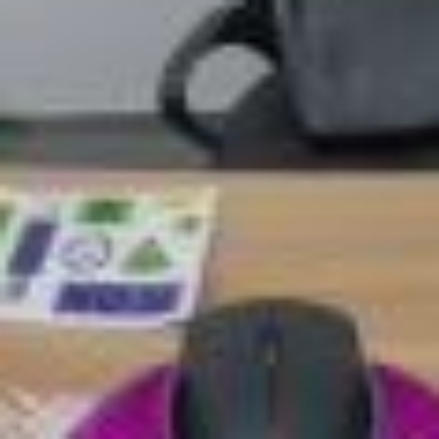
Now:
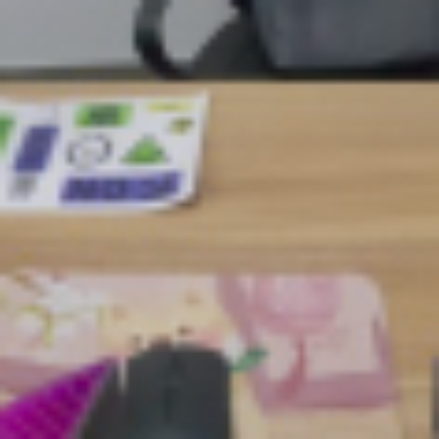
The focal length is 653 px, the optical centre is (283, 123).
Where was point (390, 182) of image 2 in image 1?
[412, 297]
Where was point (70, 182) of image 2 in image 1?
[65, 288]
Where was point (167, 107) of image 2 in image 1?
[173, 204]
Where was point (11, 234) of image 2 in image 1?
out of view
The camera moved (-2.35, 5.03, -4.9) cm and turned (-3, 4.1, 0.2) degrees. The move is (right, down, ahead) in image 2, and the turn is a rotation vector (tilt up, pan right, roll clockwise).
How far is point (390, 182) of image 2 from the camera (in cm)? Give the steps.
In image 1: (412, 297)
Lens distortion: too large to triangulate
Depth ≈ 48.0 cm
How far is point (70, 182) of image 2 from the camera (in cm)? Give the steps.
In image 1: (65, 288)
Lens distortion: too large to triangulate
Depth ≈ 47.9 cm
